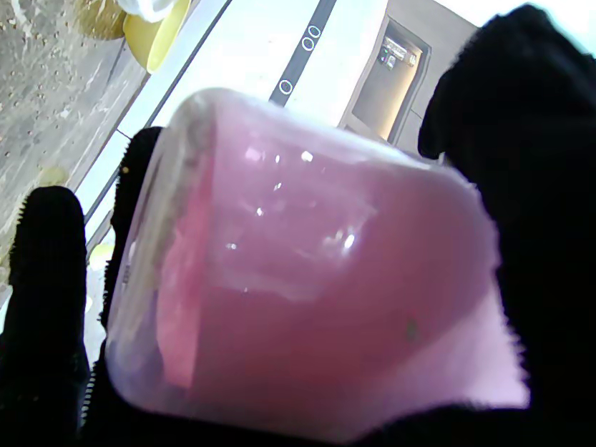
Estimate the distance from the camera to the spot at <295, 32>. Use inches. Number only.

31.8

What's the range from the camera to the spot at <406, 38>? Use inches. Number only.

38.2

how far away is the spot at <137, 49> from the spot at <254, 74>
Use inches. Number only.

16.2

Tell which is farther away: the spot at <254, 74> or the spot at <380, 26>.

spot at <380, 26>

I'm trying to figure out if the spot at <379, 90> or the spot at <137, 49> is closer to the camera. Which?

spot at <137, 49>

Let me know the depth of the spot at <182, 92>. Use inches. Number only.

26.0

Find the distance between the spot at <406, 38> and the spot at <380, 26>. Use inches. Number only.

2.8

